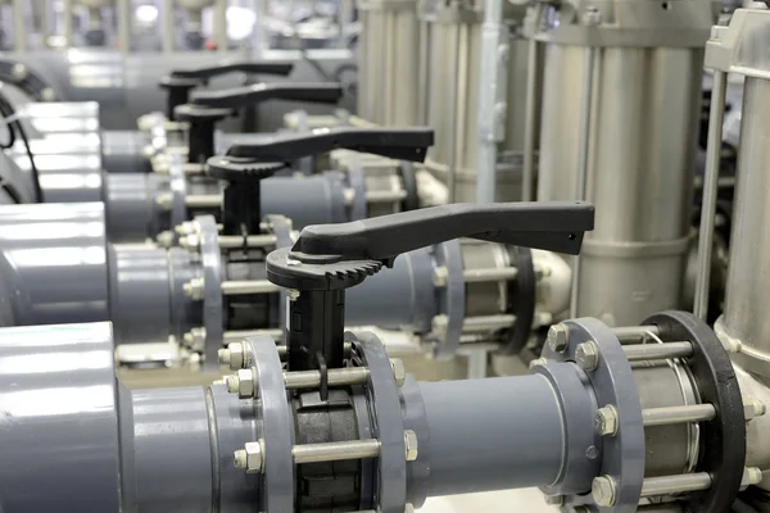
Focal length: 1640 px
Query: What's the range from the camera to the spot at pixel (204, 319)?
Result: ~190 centimetres
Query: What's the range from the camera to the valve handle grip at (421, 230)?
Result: ~153 centimetres
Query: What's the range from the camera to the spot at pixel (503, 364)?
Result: ~244 centimetres
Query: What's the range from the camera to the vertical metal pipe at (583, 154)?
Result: ~206 centimetres
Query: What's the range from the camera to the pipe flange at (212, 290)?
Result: ~190 centimetres
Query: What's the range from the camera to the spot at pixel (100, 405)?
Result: ~141 centimetres
